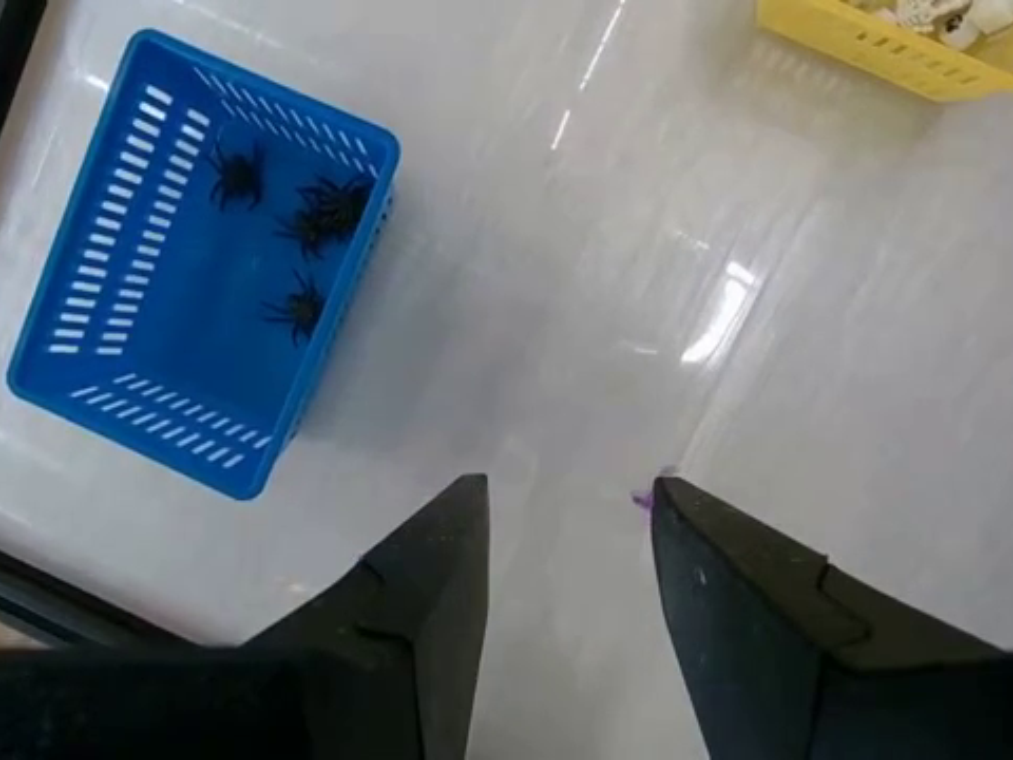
Q: Let me know whether the blue basket exceeds 0.29 m in width. Write 1 for yes and 0 for no.
A: 0
Q: Between the blue basket @ x=155, y=359 and the black spider @ x=239, y=169, how far is it (m)?
A: 0.096 m
